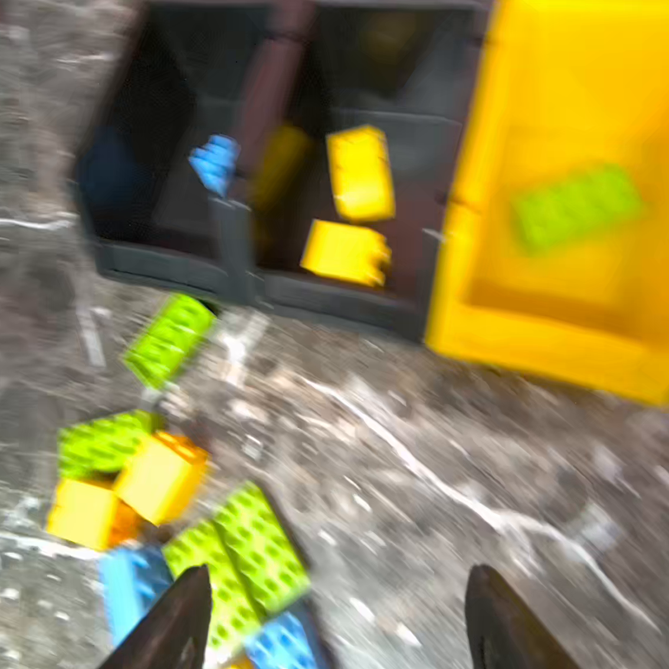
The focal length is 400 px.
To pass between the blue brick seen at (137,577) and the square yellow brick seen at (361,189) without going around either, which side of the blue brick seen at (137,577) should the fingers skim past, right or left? right
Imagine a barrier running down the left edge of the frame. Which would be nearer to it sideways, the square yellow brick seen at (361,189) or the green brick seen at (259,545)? the green brick
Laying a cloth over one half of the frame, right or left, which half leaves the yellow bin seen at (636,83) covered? right
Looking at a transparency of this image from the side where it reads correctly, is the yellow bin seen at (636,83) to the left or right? right
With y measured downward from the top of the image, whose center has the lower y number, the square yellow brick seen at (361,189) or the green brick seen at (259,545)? the square yellow brick
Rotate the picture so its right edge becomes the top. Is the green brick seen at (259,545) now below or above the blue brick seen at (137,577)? above
